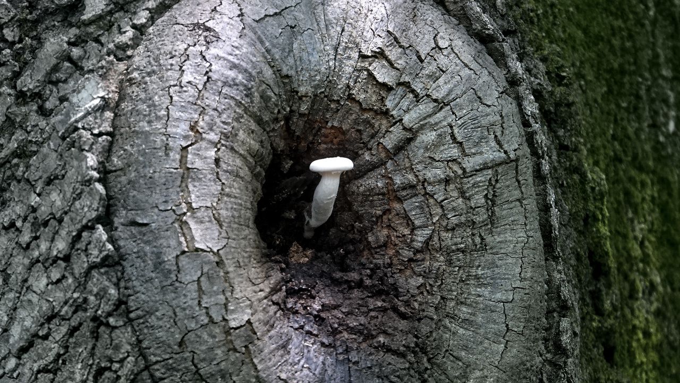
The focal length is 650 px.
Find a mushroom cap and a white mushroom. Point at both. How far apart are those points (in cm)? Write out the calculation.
Mushroom cap: at (332, 165), depth: about 39.6 cm
White mushroom: at (325, 191), depth: about 41.2 cm
Difference in the image plane: about 1.6 cm
Depth difference = 41.2 - 39.6 = 1.6 cm
Distance = sqrt(difference in the image plane^2 + depth difference^2) = sqrt(1.6^2 + 1.6^2) = 2.3 cm
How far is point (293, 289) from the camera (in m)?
0.407
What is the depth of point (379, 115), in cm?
41.2
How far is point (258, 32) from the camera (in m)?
0.394
